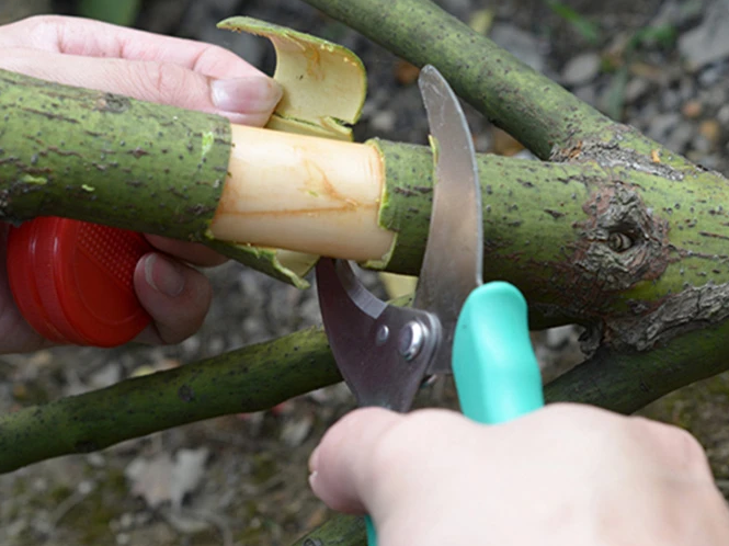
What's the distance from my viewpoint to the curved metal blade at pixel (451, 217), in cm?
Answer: The z-distance from the camera to the curved metal blade at pixel (451, 217) is 42.0 cm.
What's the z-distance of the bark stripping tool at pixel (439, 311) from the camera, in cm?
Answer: The z-distance from the camera to the bark stripping tool at pixel (439, 311) is 41.5 cm.
